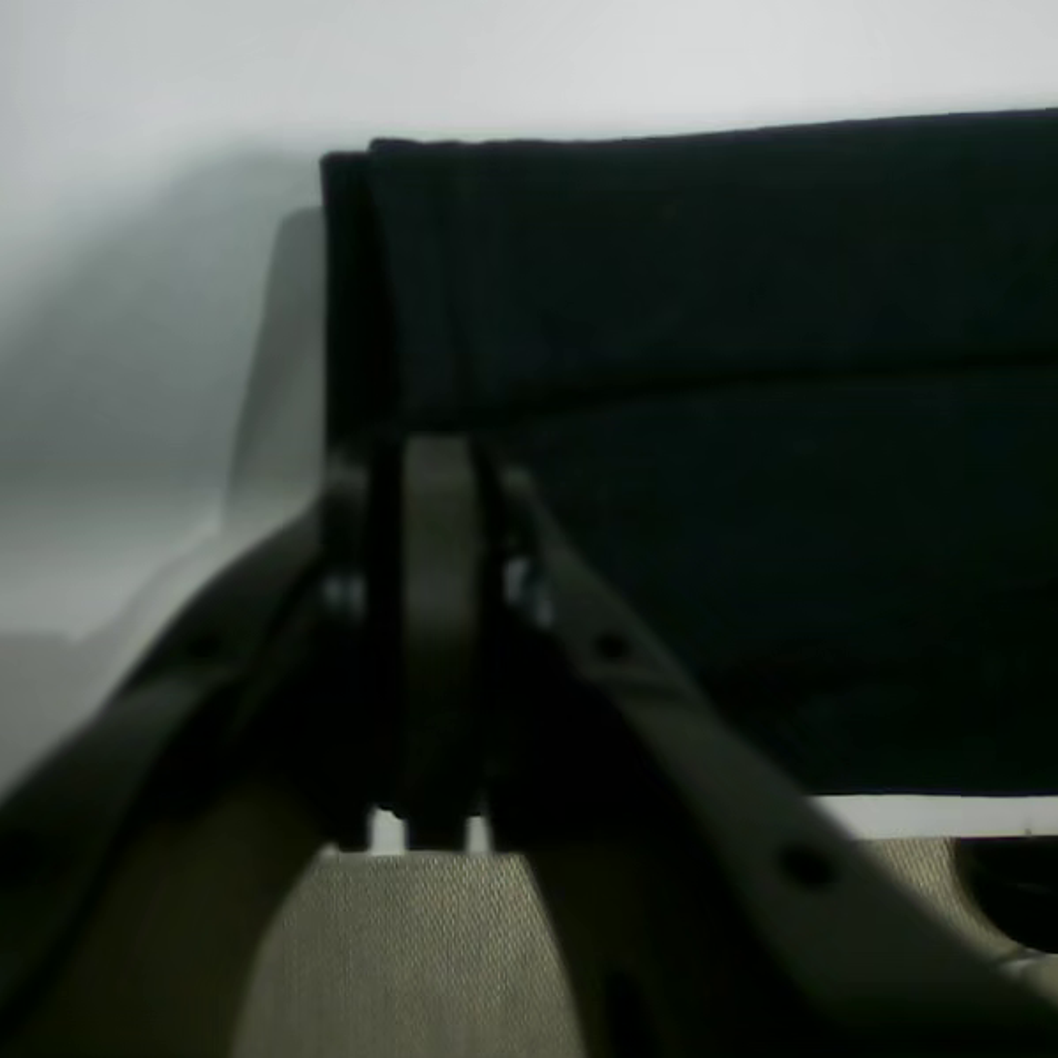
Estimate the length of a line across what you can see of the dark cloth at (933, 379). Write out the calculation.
Actual size ~ 14.2 cm
Edge pixels: (920, 119), (955, 791)
Size in pixels = sqrt((955 - 920)**2 + (791 - 119)**2) = 673 px
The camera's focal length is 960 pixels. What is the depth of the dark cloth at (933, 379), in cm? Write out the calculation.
Depth = focal length * actual size / size in pixels = 960 * 14.2 / 673 = 20.3 cm
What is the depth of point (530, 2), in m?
0.201
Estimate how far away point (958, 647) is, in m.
0.199
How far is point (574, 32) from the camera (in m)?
0.202
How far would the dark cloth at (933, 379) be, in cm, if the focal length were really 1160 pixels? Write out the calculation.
Depth = focal length * actual size / size in pixels = 1160 * 14.2 / 673 = 24.5 cm
